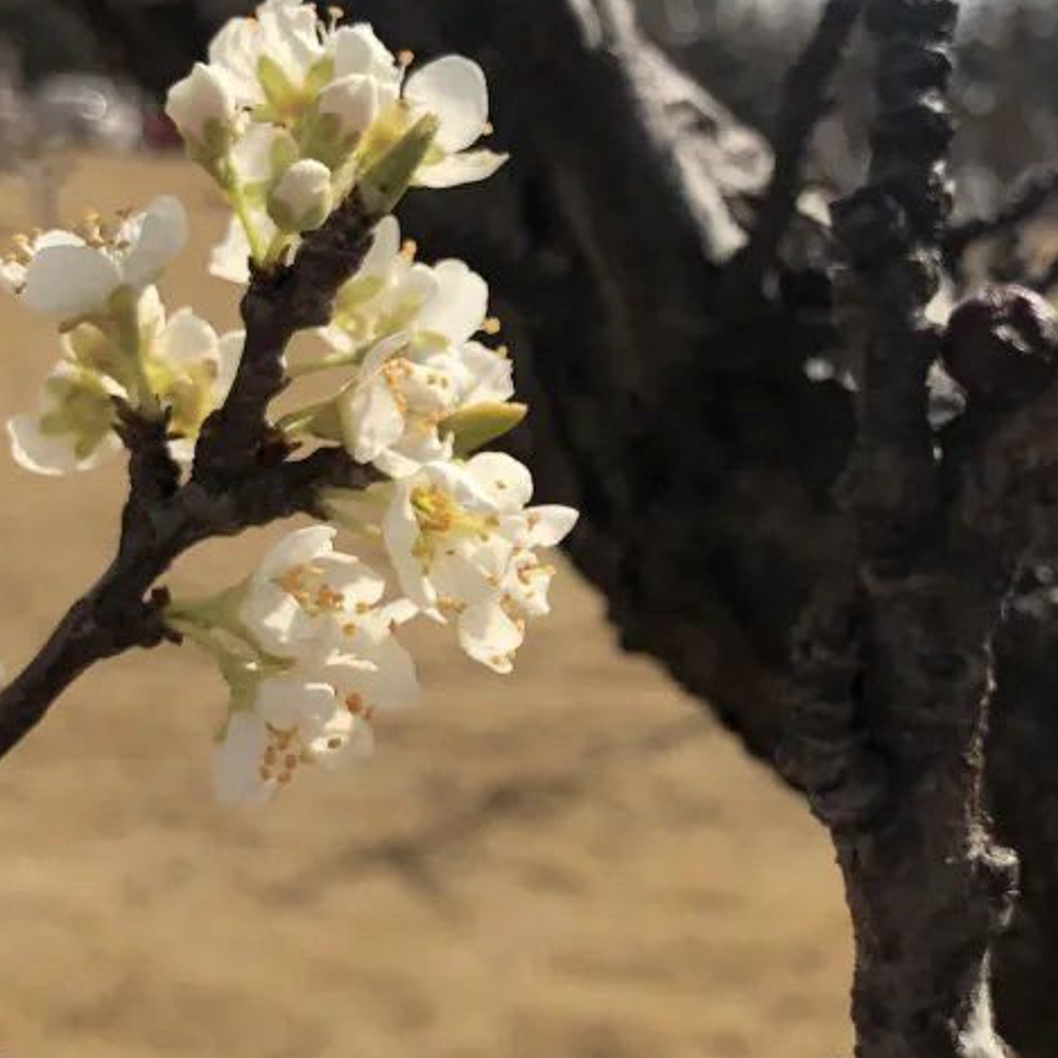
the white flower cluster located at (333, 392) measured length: 7 centimeters
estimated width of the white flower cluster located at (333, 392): 5 centimeters
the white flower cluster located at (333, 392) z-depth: 30 centimeters
